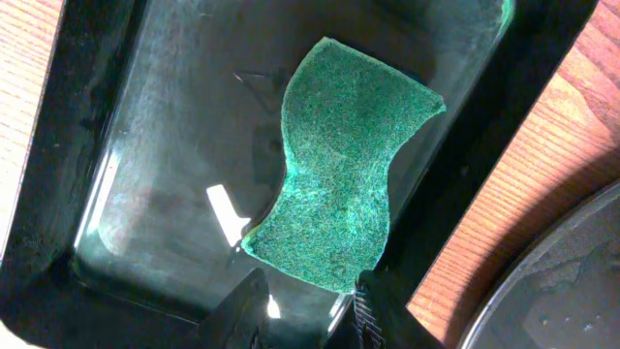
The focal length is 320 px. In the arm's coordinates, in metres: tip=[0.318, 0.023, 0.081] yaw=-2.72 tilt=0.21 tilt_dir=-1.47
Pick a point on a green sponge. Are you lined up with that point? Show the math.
Green sponge: pixel (356, 107)
Spot straight below the gripper: (301, 210)
Error right in the image ≈ 0.025 m
Error up in the image ≈ 0.050 m
Image right, in the arm's axes = (cos(yaw), sin(yaw)) = (cos(-2.72), sin(-2.72)) = (-0.912, -0.409)
Image up, in the arm's axes = (-sin(yaw), cos(yaw)) = (0.409, -0.912)
Move = error right × image right + error up × image up = 0.025 × (-0.912, -0.409) + 0.050 × (0.409, -0.912) = (-0.002, -0.056) m
New position = tip + move = (0.318, 0.023) + (-0.002, -0.056) = (0.316, -0.033) m
Distance to move = √((-0.002)² + (-0.056)²) = 0.056 m
Lined up (within 0.02 m)? 0.056 ≥ 0.02, so no
